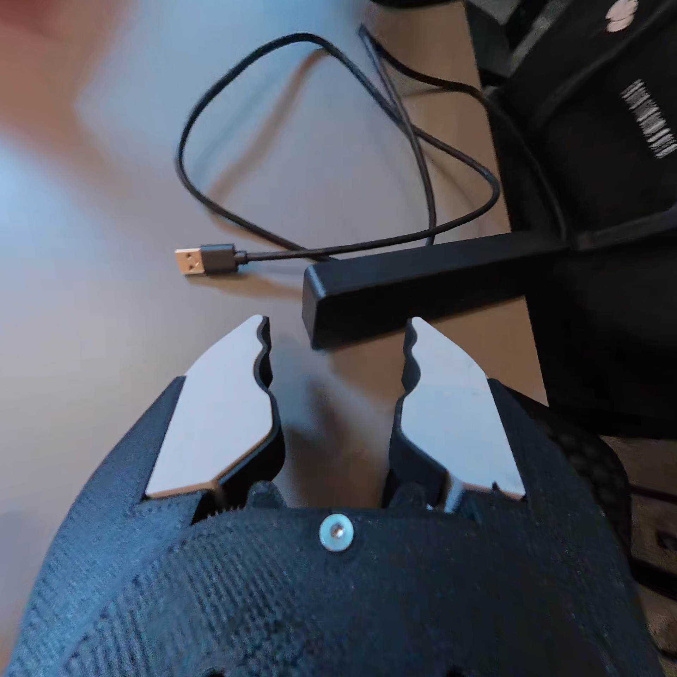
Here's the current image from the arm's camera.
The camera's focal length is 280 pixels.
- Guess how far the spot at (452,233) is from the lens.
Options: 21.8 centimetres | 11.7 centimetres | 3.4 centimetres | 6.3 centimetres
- 21.8 centimetres
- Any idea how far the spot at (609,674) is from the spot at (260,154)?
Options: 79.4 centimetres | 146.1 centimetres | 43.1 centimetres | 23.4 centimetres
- 23.4 centimetres
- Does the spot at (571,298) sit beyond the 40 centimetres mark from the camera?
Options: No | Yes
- No
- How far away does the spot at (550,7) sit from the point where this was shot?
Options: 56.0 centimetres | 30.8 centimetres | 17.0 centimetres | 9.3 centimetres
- 56.0 centimetres
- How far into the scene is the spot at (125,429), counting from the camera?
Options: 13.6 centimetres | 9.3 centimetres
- 13.6 centimetres
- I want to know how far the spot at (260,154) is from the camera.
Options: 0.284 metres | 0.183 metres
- 0.183 metres
